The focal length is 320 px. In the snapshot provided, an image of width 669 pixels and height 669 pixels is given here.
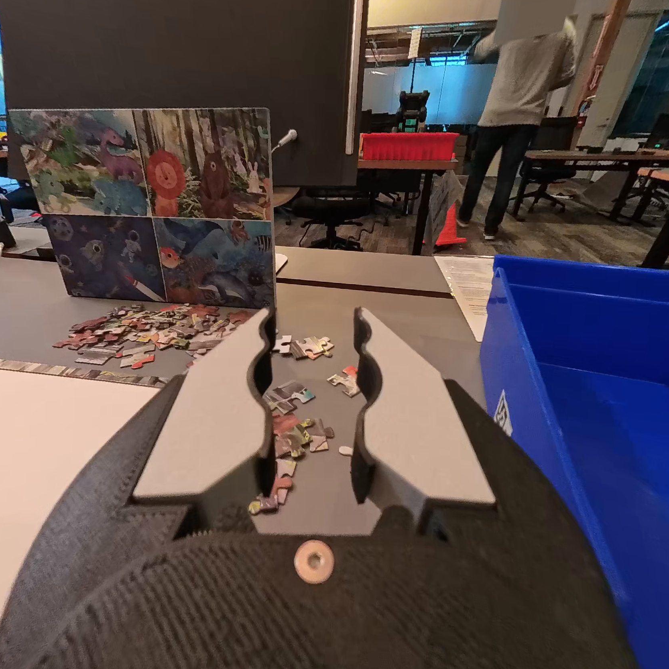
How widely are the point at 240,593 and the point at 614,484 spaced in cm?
27.4

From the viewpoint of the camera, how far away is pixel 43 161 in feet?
1.199

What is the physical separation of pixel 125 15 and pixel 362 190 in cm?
154.8

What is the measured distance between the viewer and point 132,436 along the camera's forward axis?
72mm

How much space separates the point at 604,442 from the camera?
255 mm

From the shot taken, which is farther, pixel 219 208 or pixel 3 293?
pixel 3 293

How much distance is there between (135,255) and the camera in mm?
405

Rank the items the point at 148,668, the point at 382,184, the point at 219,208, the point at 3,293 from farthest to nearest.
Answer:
1. the point at 382,184
2. the point at 3,293
3. the point at 219,208
4. the point at 148,668

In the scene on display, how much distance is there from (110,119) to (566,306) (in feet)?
1.652

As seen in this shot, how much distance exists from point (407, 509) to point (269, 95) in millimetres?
445

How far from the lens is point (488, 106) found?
278.1 centimetres

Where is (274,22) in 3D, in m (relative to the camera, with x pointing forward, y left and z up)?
(0.356, 0.068, 0.344)

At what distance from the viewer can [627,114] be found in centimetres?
523.4

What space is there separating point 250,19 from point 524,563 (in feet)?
1.660

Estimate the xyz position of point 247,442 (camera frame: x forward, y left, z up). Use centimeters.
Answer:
(7.2, 2.0, -2.4)

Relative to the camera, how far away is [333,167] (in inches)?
15.10

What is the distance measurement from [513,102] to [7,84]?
10.677 ft

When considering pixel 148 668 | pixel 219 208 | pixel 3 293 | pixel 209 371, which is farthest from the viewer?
pixel 3 293

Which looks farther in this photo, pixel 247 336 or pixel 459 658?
pixel 247 336

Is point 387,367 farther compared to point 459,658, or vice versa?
point 387,367

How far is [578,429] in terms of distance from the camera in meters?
0.264

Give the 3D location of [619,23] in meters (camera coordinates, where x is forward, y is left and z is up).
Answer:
(4.483, -3.668, 4.044)

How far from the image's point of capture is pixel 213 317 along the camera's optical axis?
395mm
